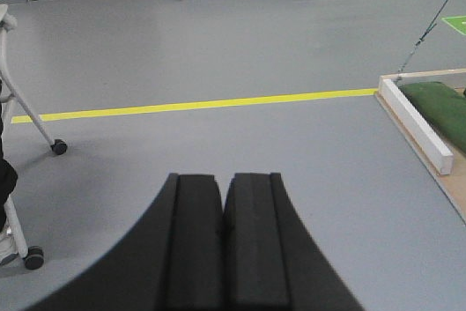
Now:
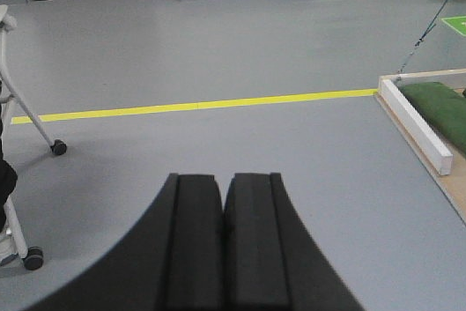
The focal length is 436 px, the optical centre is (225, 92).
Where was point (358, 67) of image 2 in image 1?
[358, 66]
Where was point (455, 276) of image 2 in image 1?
[456, 276]
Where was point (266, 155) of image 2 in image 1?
[266, 155]
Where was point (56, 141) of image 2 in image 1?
[57, 140]
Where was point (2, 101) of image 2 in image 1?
[2, 101]
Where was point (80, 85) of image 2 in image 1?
[80, 84]
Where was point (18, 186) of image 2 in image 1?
[19, 185]
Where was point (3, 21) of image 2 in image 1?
[3, 20]
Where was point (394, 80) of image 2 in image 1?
[394, 80]
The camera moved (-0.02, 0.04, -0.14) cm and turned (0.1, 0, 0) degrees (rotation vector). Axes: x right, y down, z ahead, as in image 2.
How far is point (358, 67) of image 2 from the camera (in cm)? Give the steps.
Same point in image 1: (358, 66)
Lens distortion: small
Corrected for the turn = (358, 66) rotated by (-0.1, 0, 0) degrees = (358, 67)
Disparity in x = 358 - 358 = 0 px, too small to triangulate
Depth ~ 209.9 cm
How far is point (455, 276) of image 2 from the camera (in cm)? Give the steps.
Same point in image 1: (456, 276)
Lens distortion: small
Corrected for the turn = (456, 276) rotated by (-0.1, 0, 0) degrees = (456, 277)
Disparity in x = 456 - 455 = 1 px, too small to triangulate
Depth ~ 109.5 cm
